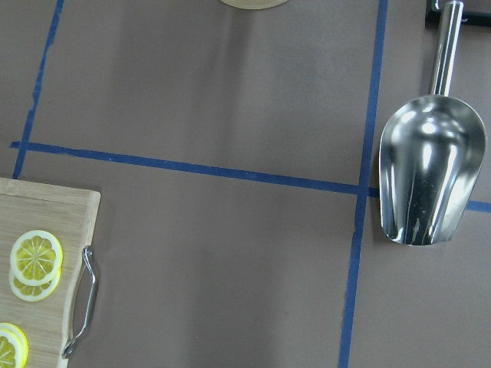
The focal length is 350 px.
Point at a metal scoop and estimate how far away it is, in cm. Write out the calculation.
Position in the image: (433, 138)
Endpoints: (398, 110), (485, 143)
Span in the image = sqrt((485 - 398)^2 + (143 - 110)^2) = 93 px
Actual span: about 8.6 cm
Distance from the camera = focal length * actual span / span in the image = 350 * 8.6 / 93 = 32.4 cm
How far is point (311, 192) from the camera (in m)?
0.386
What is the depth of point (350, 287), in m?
0.369
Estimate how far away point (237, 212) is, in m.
0.392
